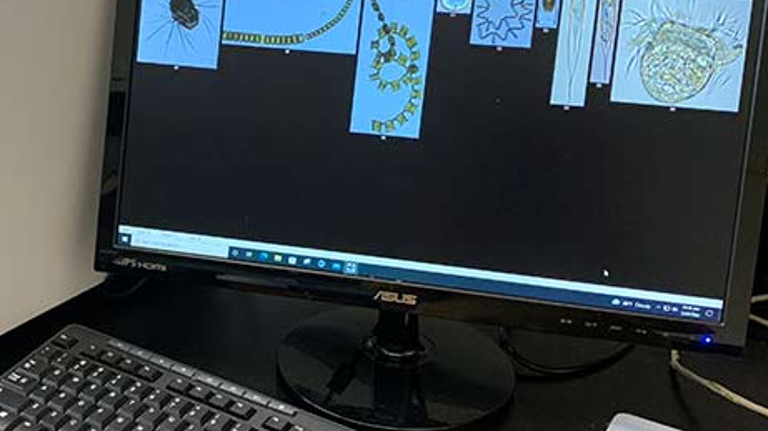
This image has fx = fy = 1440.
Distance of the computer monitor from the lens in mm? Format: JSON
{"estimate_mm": 1072}

